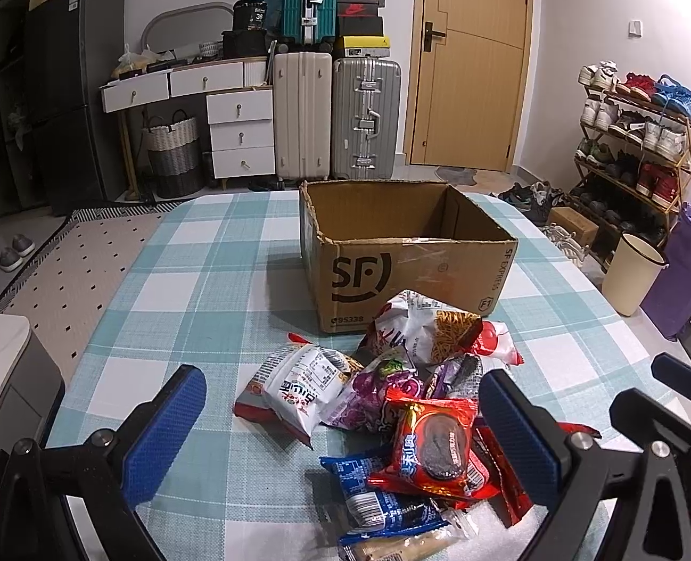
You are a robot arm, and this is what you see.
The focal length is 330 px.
Depth reading at the open cardboard box at pixel (403, 260) (feet)? -> 1.0
Depth estimate for the checked tablecloth at pixel (190, 281), please. Measure in feet. -> 1.4
Which has more distance from the camera: point (476, 122) or point (305, 106)? -> point (476, 122)
I need the depth offset of point (279, 137) relative to point (191, 521), please. Measure in feet. -> 4.9
Between point (539, 86) and point (379, 151), which is further from where the shot was taken? -> point (539, 86)
Measure the straight-line distance from point (539, 86) to the checked tablecloth at pixel (190, 281). Measure in feet. -> 9.7
From the camera, how far is point (442, 82) (feet)? -> 6.8
